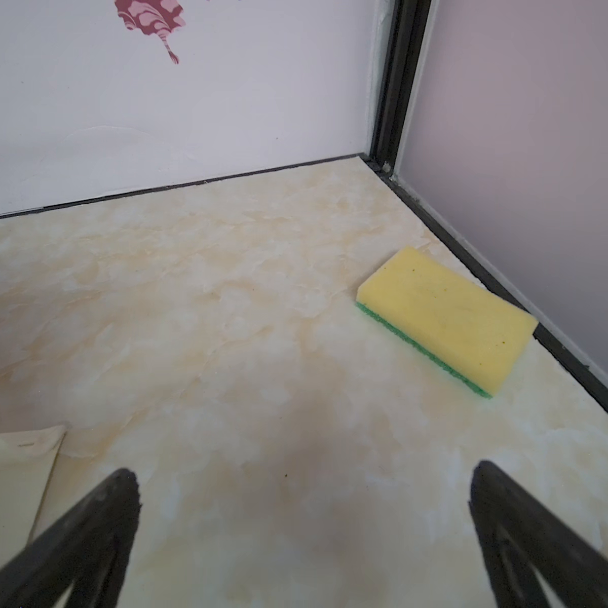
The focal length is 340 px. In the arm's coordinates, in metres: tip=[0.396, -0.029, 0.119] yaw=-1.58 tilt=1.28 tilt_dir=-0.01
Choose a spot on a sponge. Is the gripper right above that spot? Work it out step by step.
Sponge: pixel (456, 321)
Spot straight below the gripper: (305, 572)
Gap right in the picture: about 0.114 m
Gap up in the picture: about 0.138 m
Picture right, in the arm's axes = (cos(yaw), sin(yaw)) = (cos(-1.58), sin(-1.58)) = (-0.009, -1.000)
Picture up, in the arm's axes = (-sin(yaw), cos(yaw)) = (1.000, -0.009)
Move = gap right * picture right + gap up * picture up = 0.114 * (-0.009, -1.000) + 0.138 * (1.000, -0.009) = (0.137, -0.115) m
Goal = tip + move = (0.396, -0.029) + (0.137, -0.115) = (0.533, -0.144) m
Length of the move = sqrt(0.137^2 + (-0.115)^2) = 0.179 m
Lined up (within 0.02 m)? 0.179 >= 0.02, so no
